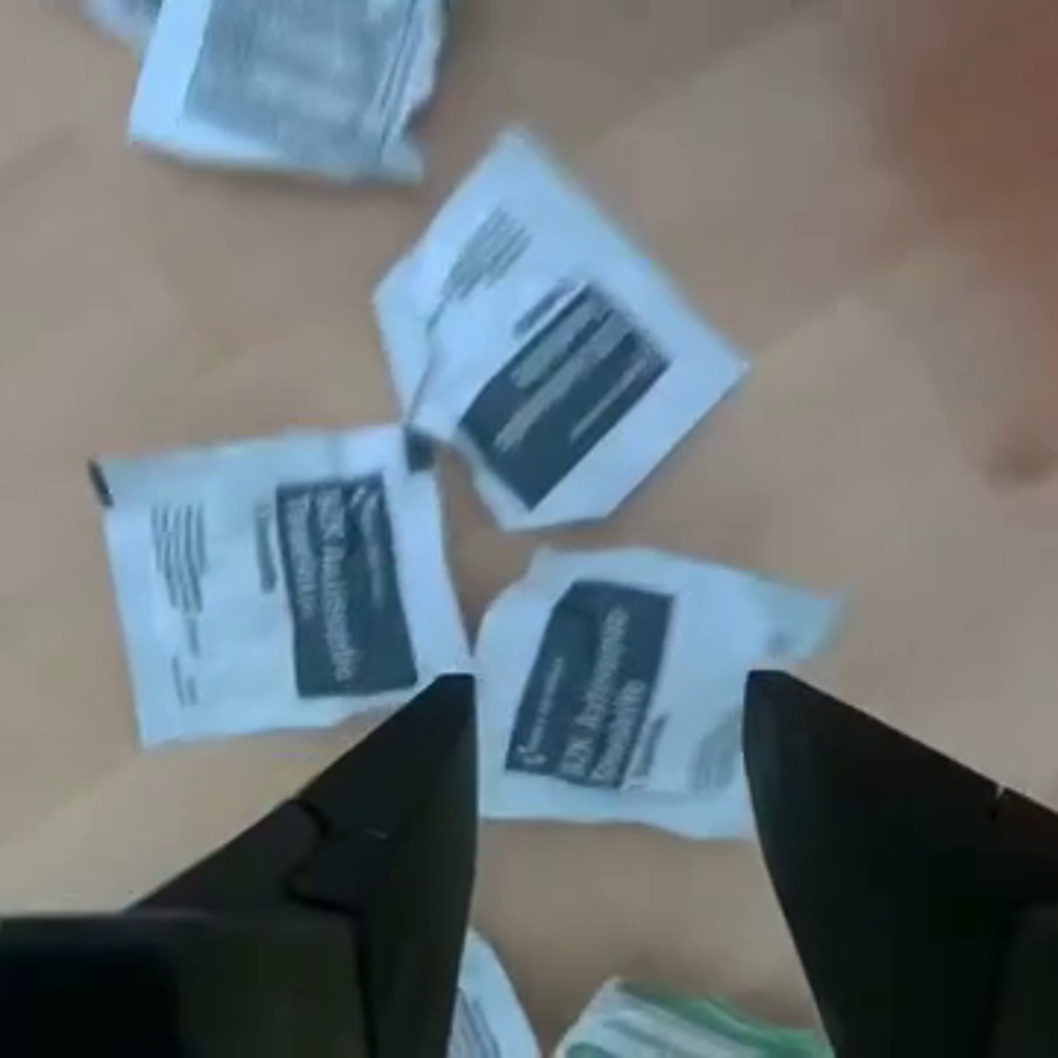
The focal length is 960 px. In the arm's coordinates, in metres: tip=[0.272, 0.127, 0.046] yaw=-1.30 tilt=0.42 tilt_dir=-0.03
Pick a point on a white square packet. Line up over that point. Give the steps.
White square packet: at (630, 633)
Where the gripper would land: (543, 668)
Gap right in the image ≈ 0.014 m
Gap up in the image ≈ 0.006 m
Image right, in the arm's axes = (cos(yaw), sin(yaw)) = (cos(-1.30), sin(-1.30)) = (0.267, -0.964)
Image up, in the arm's axes = (-sin(yaw), cos(yaw)) = (0.964, 0.267)
Move = gap right * image right + gap up * image up = 0.014 * (0.267, -0.964) + 0.006 * (0.964, 0.267) = (0.010, -0.012) m
New position = tip + move = (0.272, 0.127) + (0.010, -0.012) = (0.282, 0.115) m
Length of the move = sqrt(0.010^2 + (-0.012)^2) = 0.016 m
Lined up before moving (within 0.02 m)? 0.016 < 0.02, so yes
